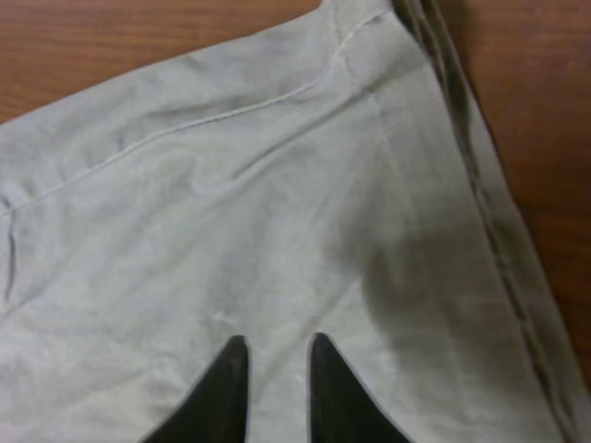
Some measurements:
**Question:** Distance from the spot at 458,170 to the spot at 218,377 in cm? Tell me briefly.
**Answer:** Estimated: 9.6 centimetres.

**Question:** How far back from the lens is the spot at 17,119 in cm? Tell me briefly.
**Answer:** About 21.3 centimetres.

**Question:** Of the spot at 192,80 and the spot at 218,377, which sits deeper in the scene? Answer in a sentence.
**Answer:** The spot at 192,80 is farther.

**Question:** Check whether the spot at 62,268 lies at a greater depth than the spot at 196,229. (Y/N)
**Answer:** Y

